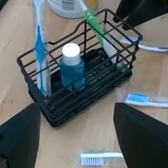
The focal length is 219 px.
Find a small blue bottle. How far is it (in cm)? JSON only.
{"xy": [72, 70], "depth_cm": 28.9}
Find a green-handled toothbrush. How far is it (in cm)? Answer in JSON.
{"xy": [85, 6], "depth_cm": 28.4}
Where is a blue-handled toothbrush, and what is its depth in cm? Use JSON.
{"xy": [40, 36], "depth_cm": 26.1}
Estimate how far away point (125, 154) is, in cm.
9.3
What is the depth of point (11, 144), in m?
0.065
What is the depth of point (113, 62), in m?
0.335
